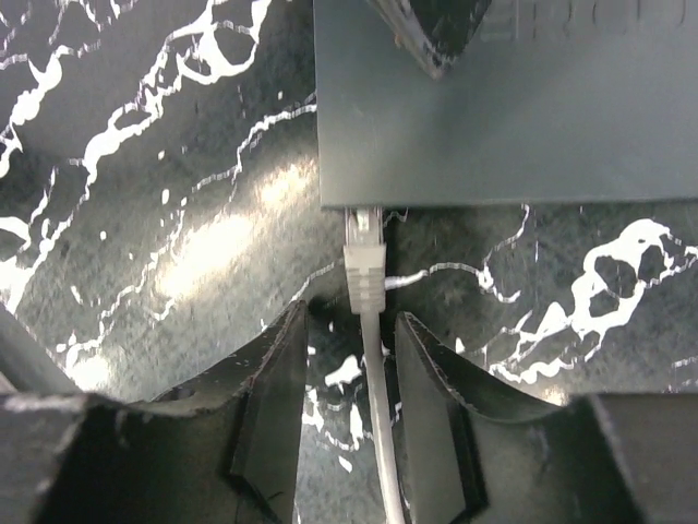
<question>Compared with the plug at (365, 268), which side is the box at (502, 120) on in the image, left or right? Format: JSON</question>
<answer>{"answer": "right"}</answer>
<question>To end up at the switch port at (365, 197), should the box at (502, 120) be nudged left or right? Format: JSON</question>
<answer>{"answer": "left"}</answer>
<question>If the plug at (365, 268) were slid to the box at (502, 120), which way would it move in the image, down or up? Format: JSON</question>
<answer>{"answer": "up"}</answer>
